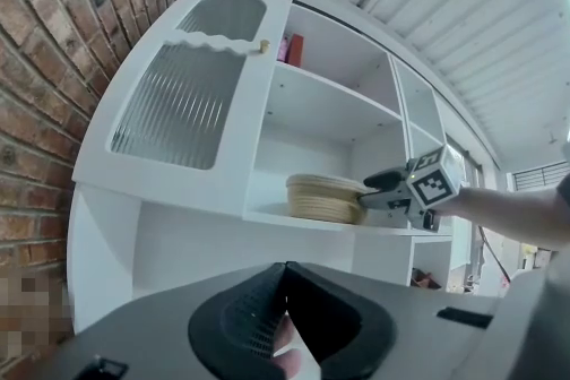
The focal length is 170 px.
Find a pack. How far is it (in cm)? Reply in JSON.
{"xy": [325, 198], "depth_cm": 34.8}
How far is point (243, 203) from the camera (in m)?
0.24
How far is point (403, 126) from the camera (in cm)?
42.6
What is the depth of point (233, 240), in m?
0.54
